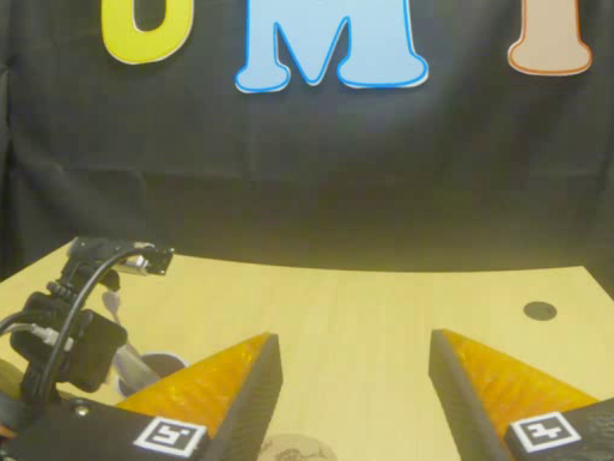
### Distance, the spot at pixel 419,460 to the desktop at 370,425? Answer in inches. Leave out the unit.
2.7

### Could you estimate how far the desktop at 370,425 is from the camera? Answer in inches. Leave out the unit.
13.6

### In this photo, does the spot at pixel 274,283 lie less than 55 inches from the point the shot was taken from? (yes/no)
yes

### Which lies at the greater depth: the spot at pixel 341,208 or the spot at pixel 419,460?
spot at pixel 341,208

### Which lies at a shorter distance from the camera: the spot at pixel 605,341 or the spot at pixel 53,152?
spot at pixel 605,341

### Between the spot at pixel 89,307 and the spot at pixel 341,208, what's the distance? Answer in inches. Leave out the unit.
19.1

